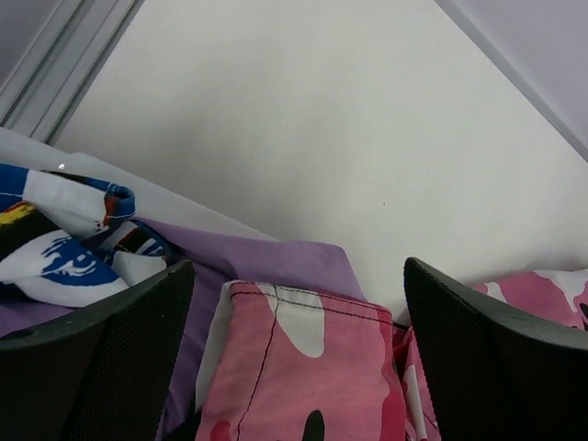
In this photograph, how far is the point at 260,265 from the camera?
191 millimetres

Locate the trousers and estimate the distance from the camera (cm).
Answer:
[304, 368], 18.2 cm

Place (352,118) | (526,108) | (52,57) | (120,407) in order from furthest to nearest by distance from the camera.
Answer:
(526,108) → (352,118) → (52,57) → (120,407)

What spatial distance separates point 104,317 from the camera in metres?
0.09

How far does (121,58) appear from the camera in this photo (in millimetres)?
279

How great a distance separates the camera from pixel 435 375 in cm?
11.4

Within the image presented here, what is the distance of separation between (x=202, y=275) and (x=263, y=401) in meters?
0.07

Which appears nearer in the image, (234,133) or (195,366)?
(195,366)

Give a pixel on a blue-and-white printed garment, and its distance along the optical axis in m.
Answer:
[56, 248], 0.159 m

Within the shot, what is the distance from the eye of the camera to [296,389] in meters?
0.18

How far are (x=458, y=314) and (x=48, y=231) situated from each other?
168mm

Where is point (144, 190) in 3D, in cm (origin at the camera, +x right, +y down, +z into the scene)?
(-8.2, -1.7, 19.0)

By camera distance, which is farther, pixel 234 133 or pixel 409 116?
pixel 409 116

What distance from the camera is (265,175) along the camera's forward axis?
1.091 ft

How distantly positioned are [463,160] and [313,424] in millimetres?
359

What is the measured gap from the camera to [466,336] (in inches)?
3.62

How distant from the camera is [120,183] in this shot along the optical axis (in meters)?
0.18

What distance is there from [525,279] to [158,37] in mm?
488

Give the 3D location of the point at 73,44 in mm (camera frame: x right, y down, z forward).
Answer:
(-173, -136, 273)
